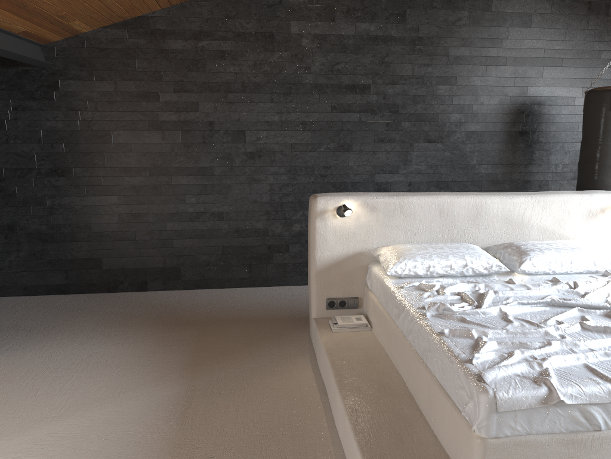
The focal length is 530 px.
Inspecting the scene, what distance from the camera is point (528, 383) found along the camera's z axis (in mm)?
2087

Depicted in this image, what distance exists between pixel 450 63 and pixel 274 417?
3.82 meters

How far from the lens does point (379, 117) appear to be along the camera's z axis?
17.0ft

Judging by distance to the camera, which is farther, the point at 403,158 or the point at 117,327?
the point at 403,158

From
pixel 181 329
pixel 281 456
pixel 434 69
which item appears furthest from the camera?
pixel 434 69

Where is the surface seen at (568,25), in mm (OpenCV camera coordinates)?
(2626, -2014, 5275)

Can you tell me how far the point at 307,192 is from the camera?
5.24m

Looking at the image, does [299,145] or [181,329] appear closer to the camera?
[181,329]

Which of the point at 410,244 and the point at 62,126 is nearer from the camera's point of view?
the point at 410,244

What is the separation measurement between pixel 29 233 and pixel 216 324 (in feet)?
6.81

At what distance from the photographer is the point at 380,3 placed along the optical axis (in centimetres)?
498

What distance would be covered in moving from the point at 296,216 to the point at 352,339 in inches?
77.6

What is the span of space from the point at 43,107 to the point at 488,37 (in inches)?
167

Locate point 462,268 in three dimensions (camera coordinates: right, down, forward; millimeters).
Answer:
(1035, 265, 3496)

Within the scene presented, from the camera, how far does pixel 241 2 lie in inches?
190

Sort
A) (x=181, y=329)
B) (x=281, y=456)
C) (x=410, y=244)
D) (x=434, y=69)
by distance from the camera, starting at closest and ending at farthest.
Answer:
(x=281, y=456)
(x=410, y=244)
(x=181, y=329)
(x=434, y=69)

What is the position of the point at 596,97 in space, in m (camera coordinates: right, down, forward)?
(2.60, -1.16, 4.71)

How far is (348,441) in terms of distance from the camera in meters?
2.56

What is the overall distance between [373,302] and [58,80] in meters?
3.41

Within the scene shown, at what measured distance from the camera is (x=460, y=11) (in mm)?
5099

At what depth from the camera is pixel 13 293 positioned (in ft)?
16.5

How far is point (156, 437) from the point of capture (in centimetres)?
279

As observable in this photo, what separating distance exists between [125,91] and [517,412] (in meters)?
4.19
